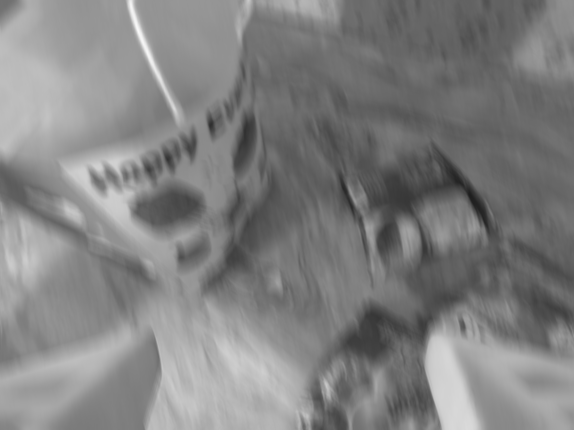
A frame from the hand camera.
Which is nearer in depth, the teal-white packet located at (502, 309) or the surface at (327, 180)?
teal-white packet located at (502, 309)
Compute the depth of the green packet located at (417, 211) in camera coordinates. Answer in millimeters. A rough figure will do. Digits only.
383
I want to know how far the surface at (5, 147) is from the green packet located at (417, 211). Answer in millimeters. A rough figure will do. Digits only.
375
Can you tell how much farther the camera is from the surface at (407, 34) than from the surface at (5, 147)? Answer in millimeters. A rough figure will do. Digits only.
295
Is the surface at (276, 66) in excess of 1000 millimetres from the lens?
no
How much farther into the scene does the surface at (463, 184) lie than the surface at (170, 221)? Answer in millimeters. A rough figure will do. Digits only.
143
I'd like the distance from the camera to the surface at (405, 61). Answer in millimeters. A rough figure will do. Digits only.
541
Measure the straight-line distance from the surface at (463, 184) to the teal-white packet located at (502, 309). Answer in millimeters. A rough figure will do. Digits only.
146
